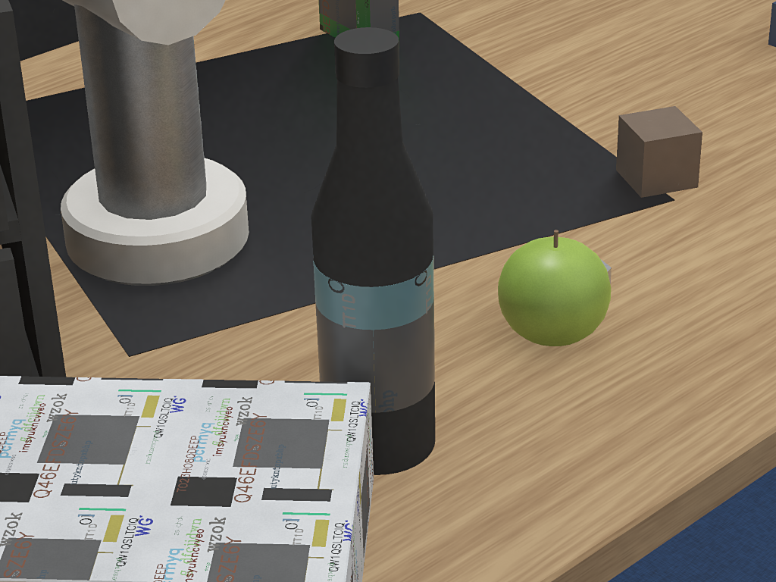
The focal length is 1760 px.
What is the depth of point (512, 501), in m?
0.891
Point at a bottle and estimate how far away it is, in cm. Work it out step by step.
Location: (377, 256)
Edges: (313, 252), (433, 250)
Size in pixels = √((433 − 313)² + (252 − 250)²) = 120 px
Actual size ≈ 5.9 cm
Distance = focal length × actual size / size in pixels = 1760 × 5.9 / 120 = 86.5 cm
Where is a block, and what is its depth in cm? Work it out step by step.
Location: (658, 151)
Edges: (616, 158), (701, 144)
Size in pixels = √((701 − 616)² + (158 − 144)²) = 86 px
Actual size ≈ 5.9 cm
Distance = focal length × actual size / size in pixels = 1760 × 5.9 / 86 = 120.7 cm
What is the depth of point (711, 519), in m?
2.098
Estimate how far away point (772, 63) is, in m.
1.327
